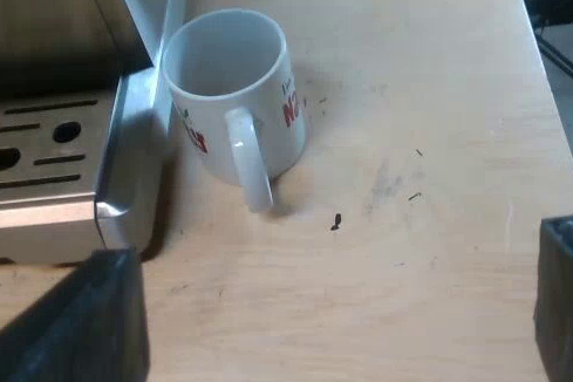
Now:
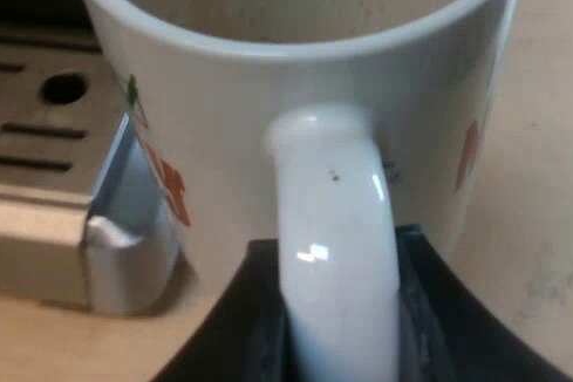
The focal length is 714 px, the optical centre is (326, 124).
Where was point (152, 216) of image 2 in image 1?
[133, 195]
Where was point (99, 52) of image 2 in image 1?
[85, 105]
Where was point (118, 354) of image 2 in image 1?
hidden
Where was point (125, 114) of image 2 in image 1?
[105, 139]
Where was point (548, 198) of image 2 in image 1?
[384, 135]
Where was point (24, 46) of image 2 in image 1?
[35, 112]
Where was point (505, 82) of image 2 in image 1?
[354, 66]
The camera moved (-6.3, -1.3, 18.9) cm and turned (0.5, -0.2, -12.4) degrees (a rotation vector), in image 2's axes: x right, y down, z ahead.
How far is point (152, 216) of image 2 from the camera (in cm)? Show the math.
Match in image 1: (133, 195)
Lens distortion: small
Without the rotation = (133, 195) rotated by (-0.5, 0.2, 12.4) degrees = (124, 158)
Shift in y = 158 − 216 = -58 px
Pixels from centre = 158 − 124 = 34 px
Depth = (focal length × move down − pixels from centre × move ahead) / shift = (714 × (-1.3) − 34 × 18.9) / (-58) = (-928.2 − 642.6) / (-58) = -1570.8 / (-58) = 27.1 cm
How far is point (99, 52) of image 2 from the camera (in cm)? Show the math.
Match in image 1: (85, 105)
Lens distortion: small
Without the rotation = (85, 105) rotated by (-0.5, 0.2, 12.4) degrees = (97, 60)
Shift in y = 60 − 52 = 8 px, too small to triangulate
Estimated depth ≈ 31.4 cm
